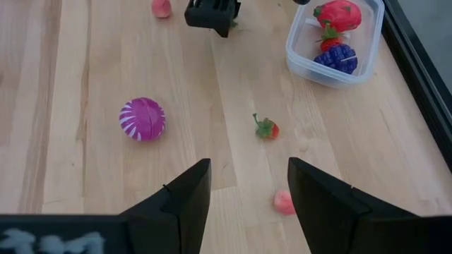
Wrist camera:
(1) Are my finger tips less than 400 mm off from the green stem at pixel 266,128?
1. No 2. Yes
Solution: 2
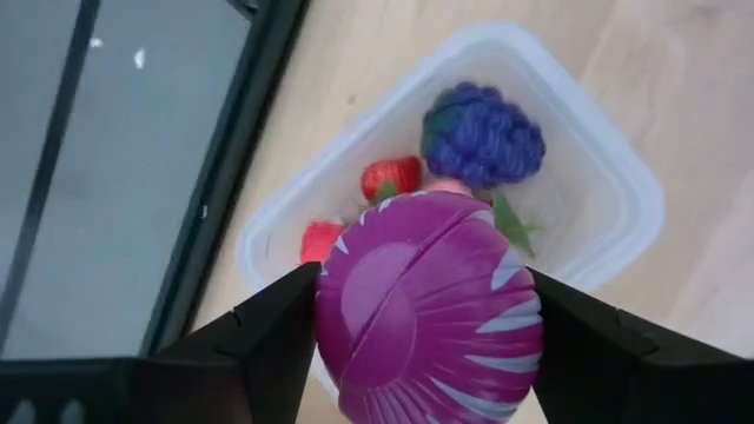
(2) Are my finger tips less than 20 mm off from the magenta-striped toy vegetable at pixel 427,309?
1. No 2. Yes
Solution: 1
